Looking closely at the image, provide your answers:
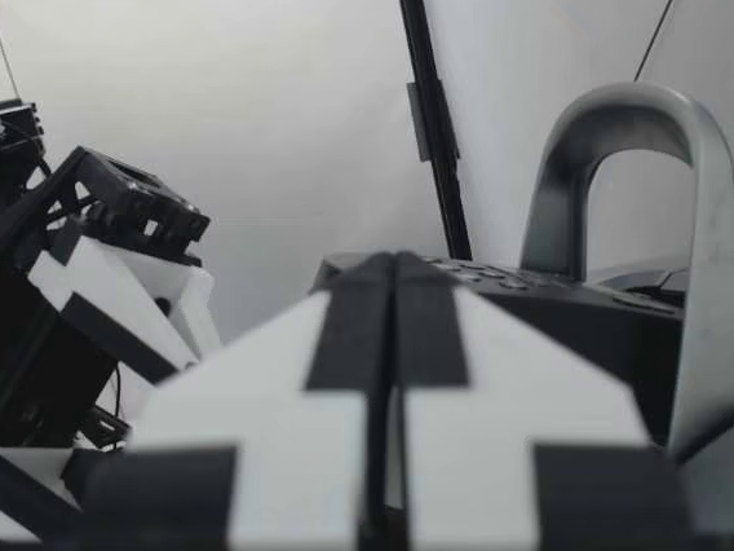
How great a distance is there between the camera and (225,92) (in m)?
0.91

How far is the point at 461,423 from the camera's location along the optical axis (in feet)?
0.22

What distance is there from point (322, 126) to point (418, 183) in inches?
4.83

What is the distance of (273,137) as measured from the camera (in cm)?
91.4

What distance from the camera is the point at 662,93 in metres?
0.24

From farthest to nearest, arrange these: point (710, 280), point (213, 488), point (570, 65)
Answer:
point (570, 65)
point (710, 280)
point (213, 488)

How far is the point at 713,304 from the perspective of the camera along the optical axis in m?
0.23

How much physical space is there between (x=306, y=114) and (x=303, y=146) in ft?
0.12

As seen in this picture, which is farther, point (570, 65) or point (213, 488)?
point (570, 65)

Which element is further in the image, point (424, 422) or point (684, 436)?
point (684, 436)

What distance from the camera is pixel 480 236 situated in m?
0.87

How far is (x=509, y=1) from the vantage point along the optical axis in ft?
2.33

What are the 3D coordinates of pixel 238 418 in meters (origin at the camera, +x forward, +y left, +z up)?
(0.070, 0.011, -0.012)

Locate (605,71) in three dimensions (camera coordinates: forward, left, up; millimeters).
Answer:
(610, -178, 152)

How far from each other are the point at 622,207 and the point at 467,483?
0.64 meters

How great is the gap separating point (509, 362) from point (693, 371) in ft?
0.56

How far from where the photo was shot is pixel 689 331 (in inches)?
8.95

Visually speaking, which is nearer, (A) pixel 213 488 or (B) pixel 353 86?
(A) pixel 213 488

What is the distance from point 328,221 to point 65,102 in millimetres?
323

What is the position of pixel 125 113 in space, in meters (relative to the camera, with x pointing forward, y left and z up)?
(0.922, 0.268, 0.181)

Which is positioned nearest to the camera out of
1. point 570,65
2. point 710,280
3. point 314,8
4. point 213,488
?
point 213,488

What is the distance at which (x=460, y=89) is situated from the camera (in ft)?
2.74

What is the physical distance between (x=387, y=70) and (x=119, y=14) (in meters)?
0.30
